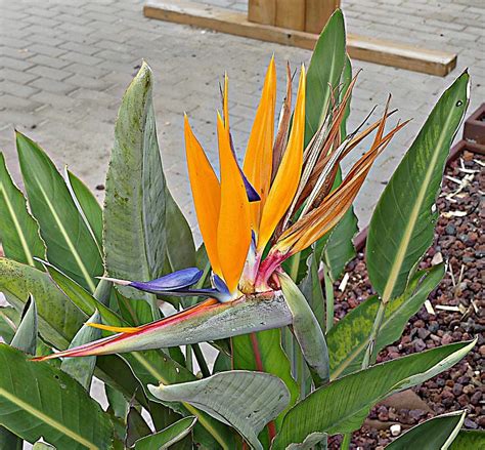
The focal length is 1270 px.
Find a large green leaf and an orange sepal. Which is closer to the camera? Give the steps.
Large green leaf: pixel (135, 192), depth: about 95.0 cm
Orange sepal: pixel (284, 172), depth: about 83.5 cm
Compare the depths: 83.5 < 95.0
Answer: orange sepal
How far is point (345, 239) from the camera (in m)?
1.245
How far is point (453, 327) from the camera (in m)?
1.636
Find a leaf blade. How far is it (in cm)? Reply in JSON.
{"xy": [413, 198], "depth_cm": 111.8}
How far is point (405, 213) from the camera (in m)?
1.126
